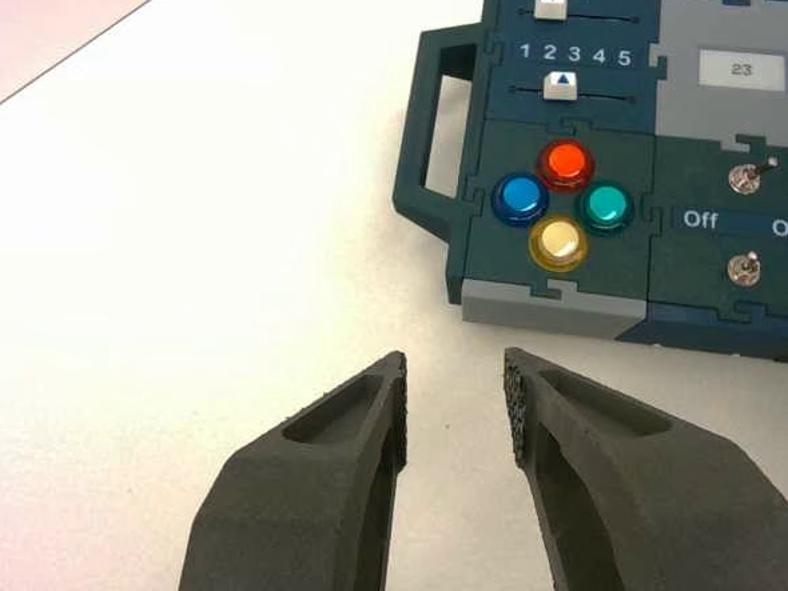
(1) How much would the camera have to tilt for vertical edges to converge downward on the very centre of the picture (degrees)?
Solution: 15
